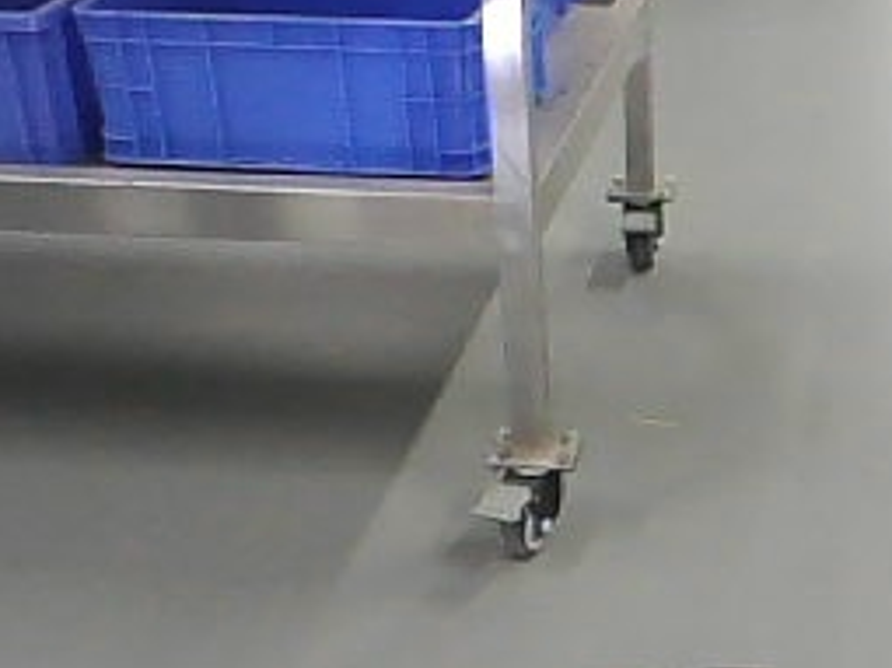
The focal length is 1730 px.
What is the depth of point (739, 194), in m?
2.676
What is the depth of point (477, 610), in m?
1.720
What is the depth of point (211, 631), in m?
1.702
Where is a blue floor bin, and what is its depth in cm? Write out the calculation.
Pixel: (327, 57)
Edge pixels: (87, 45), (482, 63)
Span in pixels = sqrt((482 - 87)^2 + (63 - 45)^2) = 395 px
Physical span: about 40.4 cm
Depth = focal length * physical span / span in pixels = 1730 * 40.4 / 395 = 176.9 cm
